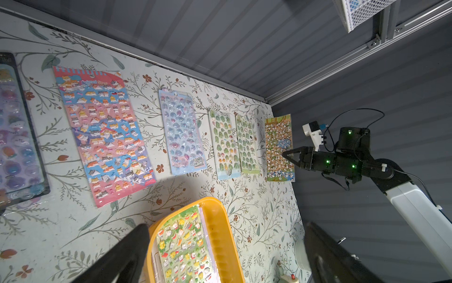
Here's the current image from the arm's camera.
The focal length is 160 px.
the panda sticker sheet at x=279, y=137 physical width	0.090 metres
spatial distance the panda sticker sheet at x=279, y=137 to the mustard-yellow storage box at x=219, y=232	0.363 metres
camera-to-mustard-yellow storage box at x=219, y=232 distance	0.333 metres
the panda sticker sheet at x=279, y=137 z distance from camera	0.565 metres
